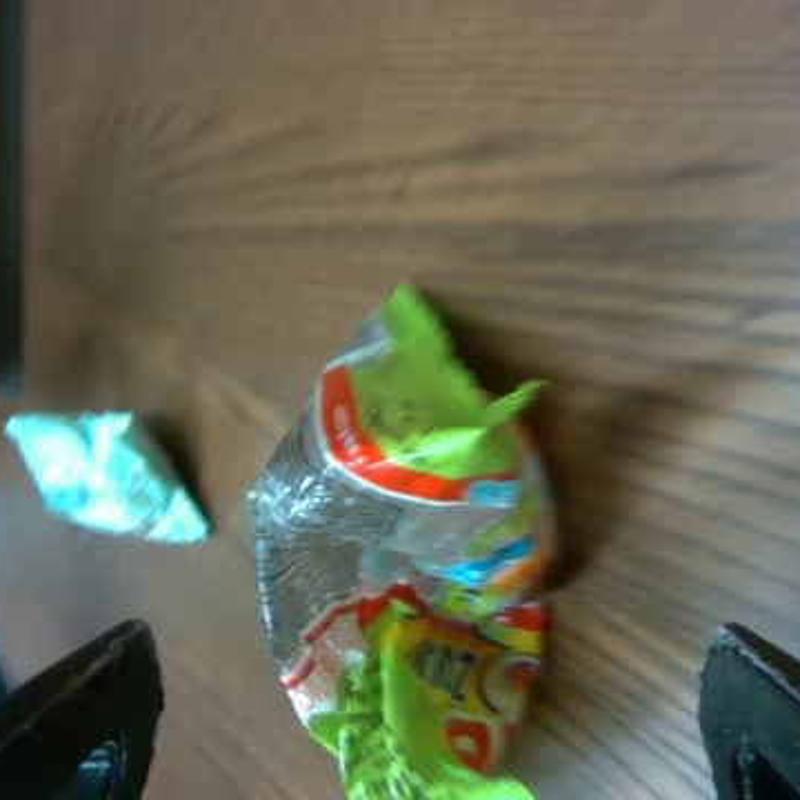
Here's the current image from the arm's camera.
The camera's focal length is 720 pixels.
How much space is there between your fingertips and the teal packet (cm)? Digits only.
Answer:
30.3
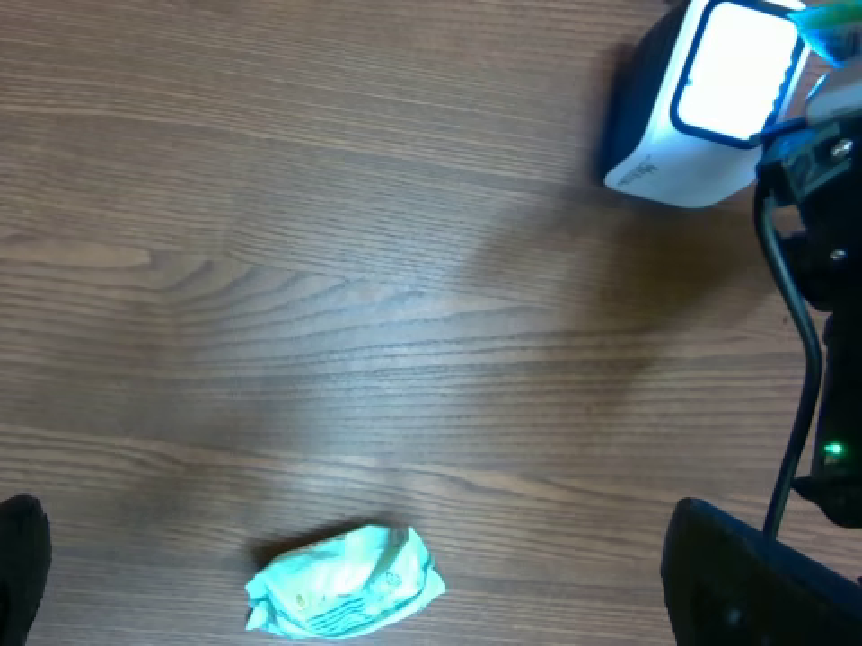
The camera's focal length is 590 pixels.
How much space is there between your fingertips and the teal packet at (342, 585) (cm)? Digits only.
Answer:
28.0
